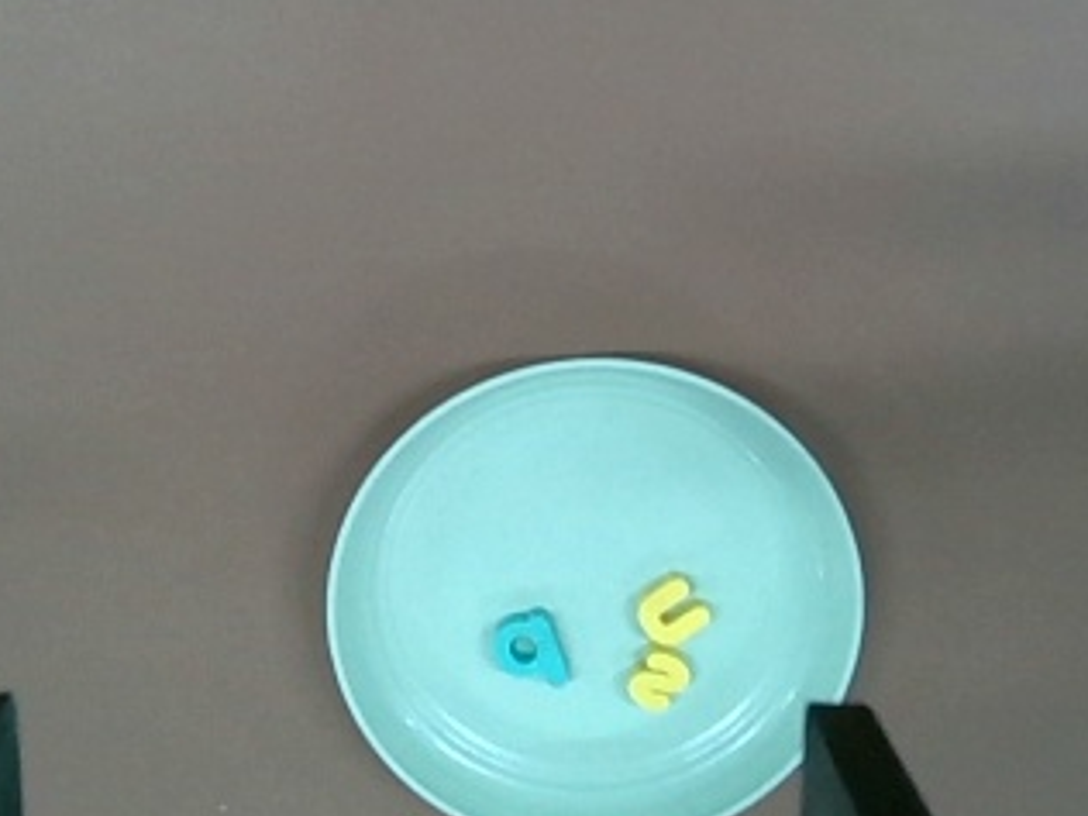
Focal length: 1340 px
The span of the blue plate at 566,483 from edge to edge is 199 mm.
